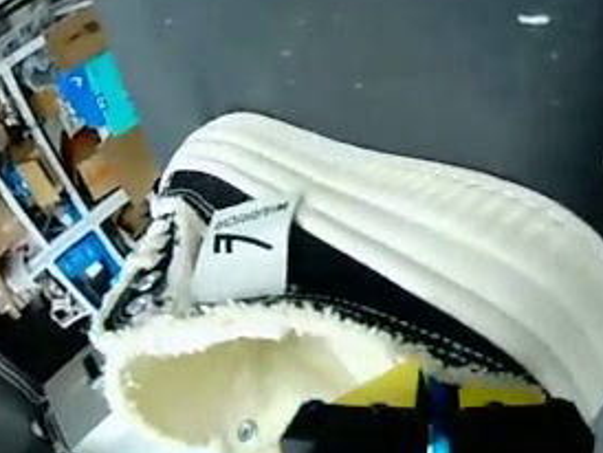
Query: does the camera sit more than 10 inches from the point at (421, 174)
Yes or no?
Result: No.
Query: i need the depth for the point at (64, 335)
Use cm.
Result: About 384.1 centimetres.
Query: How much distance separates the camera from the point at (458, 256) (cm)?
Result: About 9.9 centimetres.
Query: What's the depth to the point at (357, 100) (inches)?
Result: About 5.2 inches.
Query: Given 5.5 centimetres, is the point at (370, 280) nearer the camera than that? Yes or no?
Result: No.
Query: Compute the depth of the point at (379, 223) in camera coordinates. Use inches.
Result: About 4.6 inches.
